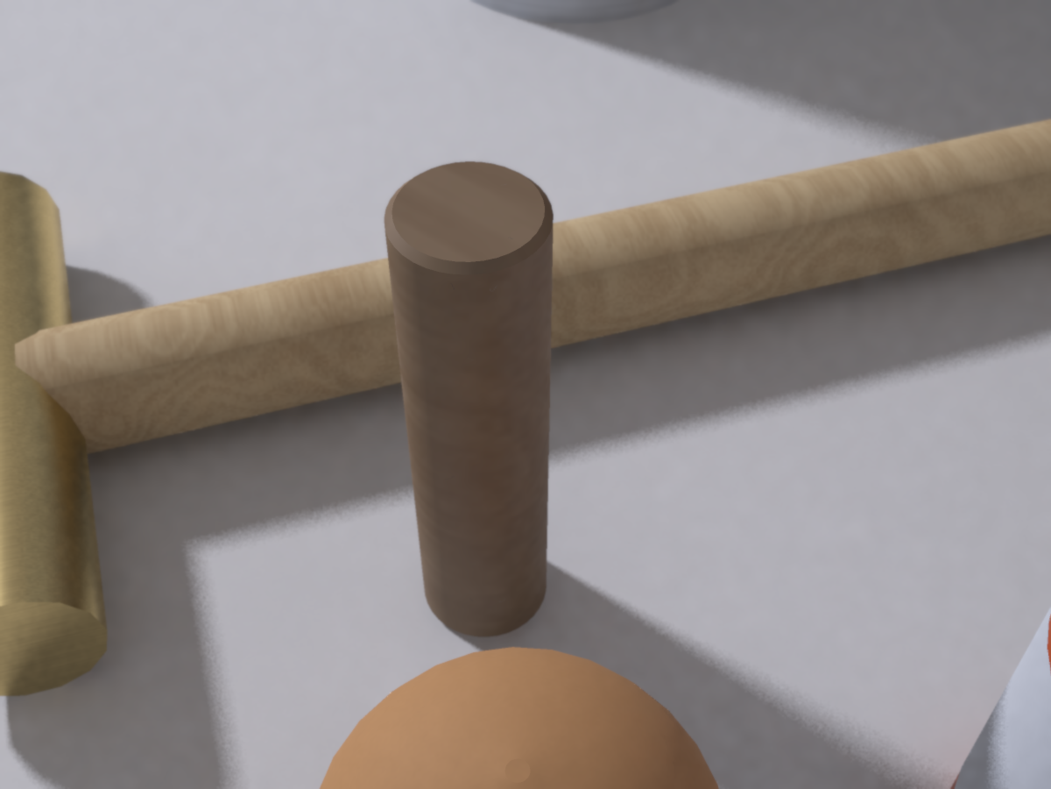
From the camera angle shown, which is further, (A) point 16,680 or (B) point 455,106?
(B) point 455,106

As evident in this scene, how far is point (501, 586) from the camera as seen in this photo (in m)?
0.216

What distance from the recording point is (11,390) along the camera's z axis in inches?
9.13

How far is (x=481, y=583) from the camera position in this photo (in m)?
0.214

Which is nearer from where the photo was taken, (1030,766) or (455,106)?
(1030,766)

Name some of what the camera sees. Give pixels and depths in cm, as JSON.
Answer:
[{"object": "cylinder", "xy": [476, 386], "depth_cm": 17.8}]

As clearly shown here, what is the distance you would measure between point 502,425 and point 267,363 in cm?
7.5

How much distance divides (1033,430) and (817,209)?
2.41 inches

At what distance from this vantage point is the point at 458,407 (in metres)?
0.181

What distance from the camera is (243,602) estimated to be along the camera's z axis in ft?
0.764

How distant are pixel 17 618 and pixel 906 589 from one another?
151 millimetres

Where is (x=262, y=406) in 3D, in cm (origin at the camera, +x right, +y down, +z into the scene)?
(-5.0, 0.2, 25.0)

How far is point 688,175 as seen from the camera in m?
0.311

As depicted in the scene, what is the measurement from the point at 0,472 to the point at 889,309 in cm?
18.1

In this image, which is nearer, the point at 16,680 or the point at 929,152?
the point at 16,680

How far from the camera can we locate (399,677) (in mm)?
223

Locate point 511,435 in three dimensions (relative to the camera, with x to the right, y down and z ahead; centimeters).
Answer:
(-0.2, 0.6, 18.8)

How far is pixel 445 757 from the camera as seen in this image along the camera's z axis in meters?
0.154
